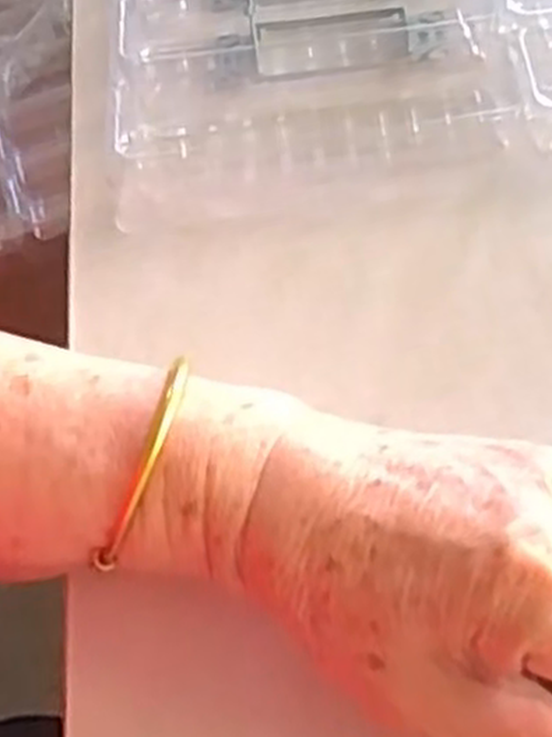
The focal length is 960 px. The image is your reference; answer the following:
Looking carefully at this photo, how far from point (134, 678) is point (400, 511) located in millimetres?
108

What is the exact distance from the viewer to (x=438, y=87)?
406 mm

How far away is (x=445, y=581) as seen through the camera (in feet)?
0.815

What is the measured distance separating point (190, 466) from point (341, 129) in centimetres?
18.3

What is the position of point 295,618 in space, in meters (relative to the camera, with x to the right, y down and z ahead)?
(0.006, 0.064, 0.268)

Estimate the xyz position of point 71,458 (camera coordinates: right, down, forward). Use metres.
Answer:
(-0.058, 0.024, 0.298)

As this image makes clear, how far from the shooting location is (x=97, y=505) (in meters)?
0.293

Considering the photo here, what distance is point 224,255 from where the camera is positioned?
38.6 centimetres

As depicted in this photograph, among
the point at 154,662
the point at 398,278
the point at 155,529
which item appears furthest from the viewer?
the point at 398,278

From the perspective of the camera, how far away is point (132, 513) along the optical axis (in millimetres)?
290

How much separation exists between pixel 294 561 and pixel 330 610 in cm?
1.6

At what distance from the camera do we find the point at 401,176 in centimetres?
38.7

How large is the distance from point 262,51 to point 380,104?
0.062m

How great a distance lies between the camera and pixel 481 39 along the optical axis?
0.408 meters

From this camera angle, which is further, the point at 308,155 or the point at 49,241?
the point at 49,241

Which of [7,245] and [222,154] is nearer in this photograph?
[222,154]

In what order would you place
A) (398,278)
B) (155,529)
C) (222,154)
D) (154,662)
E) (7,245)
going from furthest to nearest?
(7,245) → (222,154) → (398,278) → (154,662) → (155,529)

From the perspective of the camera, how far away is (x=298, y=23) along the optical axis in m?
0.432

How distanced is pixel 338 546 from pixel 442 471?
3.4cm

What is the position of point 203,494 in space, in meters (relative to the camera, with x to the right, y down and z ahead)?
(-0.019, 0.034, 0.284)

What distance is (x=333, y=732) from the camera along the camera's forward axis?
30.6 cm

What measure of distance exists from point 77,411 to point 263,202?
0.131 meters

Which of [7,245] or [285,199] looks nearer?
[285,199]
